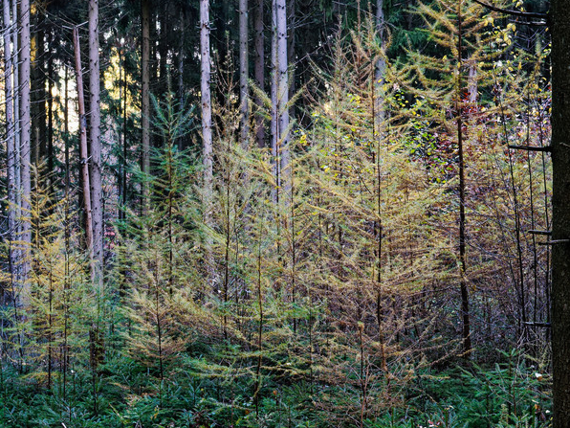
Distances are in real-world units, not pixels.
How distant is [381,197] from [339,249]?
3.55 feet

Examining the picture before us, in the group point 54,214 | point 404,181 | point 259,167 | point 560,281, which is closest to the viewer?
point 560,281

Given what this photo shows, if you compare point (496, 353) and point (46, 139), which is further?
point (46, 139)

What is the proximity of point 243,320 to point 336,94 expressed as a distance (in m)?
2.92

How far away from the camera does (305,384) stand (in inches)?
372

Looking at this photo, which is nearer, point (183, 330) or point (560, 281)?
point (560, 281)

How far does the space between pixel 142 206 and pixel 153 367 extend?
1079 centimetres

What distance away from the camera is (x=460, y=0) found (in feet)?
30.8

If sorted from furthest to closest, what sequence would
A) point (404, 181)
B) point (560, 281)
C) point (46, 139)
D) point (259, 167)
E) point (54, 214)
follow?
point (46, 139), point (54, 214), point (259, 167), point (404, 181), point (560, 281)

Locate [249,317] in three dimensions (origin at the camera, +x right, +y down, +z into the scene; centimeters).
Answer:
(-38, 118, 1006)

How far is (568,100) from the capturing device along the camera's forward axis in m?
3.77

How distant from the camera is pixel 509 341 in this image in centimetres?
976

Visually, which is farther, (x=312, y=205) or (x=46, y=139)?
(x=46, y=139)

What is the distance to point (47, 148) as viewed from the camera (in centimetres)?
3190

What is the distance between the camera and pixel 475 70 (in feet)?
31.5

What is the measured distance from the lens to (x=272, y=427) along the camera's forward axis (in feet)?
27.7

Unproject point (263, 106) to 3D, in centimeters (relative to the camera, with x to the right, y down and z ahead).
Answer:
(-35, -197, 1659)

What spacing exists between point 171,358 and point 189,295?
0.83 m

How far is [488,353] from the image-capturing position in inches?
380

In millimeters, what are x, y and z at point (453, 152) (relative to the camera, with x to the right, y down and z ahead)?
(1957, -704, 9981)

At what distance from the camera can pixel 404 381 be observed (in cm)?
783

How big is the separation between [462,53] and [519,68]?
7.19ft

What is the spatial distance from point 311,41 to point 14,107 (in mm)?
11991
